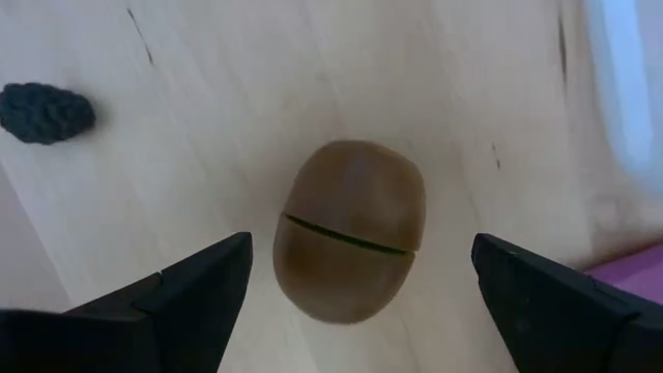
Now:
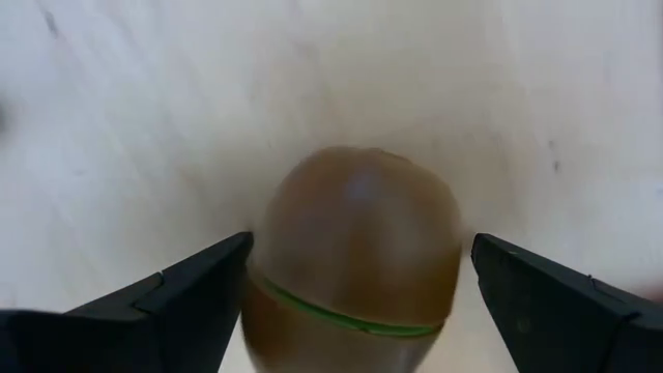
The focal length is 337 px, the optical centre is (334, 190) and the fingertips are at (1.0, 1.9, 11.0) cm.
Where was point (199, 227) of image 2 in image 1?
[243, 213]
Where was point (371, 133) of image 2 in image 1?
[364, 135]
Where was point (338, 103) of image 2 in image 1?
[342, 113]
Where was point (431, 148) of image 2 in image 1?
[407, 148]
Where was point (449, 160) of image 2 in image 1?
[420, 156]
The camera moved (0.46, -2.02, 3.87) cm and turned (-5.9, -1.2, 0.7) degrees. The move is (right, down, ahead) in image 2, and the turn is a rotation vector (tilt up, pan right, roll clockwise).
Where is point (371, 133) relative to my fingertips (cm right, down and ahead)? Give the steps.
Same point in image 1: (364, 135)
Lens distortion: small
Corrected for the turn = (364, 135) rotated by (5.9, 1.2, -0.7) degrees = (371, 98)
Disparity in y = 98 − 133 = -35 px
Pixels from centre = 98 − 190 = -92 px
Depth = (focal length × move down − pixels from centre × move ahead) / disparity = (337 × (-2.02) − (-92) × 3.87) / (-35) = (-680.74 − (-356.04)) / (-35) = -324.7 / (-35) = 9.3 cm
Right of the camera = (x − centre x) × depth / focal length = (371 − 334) × 9.3 / 337 = 1.0 cm
Down from the camera = (y − centre y) × depth / focal length = (133 − 190) × 9.3 / 337 = -1.6 cm
From the fingertips = (right, down, depth) − fingertips = (1.0, -1.6, 9.3) − (1.0, 1.9, 11.0) = (0.0, -3.5, -1.7) cm
Between the fingers? no
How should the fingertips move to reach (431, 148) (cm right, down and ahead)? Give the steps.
Same point in image 1: (407, 148)
Lens distortion: small
Corrected for the turn = (407, 148) rotated by (5.9, 1.2, -0.7) degrees = (415, 111)
Disparity in y = 111 − 148 = -37 px
Pixels from centre = 111 − 190 = -79 px
Depth = (focal length × move down − pixels from centre × move ahead) / disparity = (337 × (-2.02) − (-79) × 3.87) / (-37) = (-680.74 − (-305.73)) / (-37) = -375.01 / (-37) = 10.1 cm
Right of the camera = (x − centre x) × depth / focal length = (431 − 334) × 10.1 / 337 = 2.9 cm
Down from the camera = (y − centre y) × depth / focal length = (148 − 190) × 10.1 / 337 = -1.3 cm
From the fingertips = (right, down, depth) − fingertips = (2.9, -1.3, 10.1) − (1.0, 1.9, 11.0) = (1.9, -3.2, -0.9) cm
Between the fingers? no
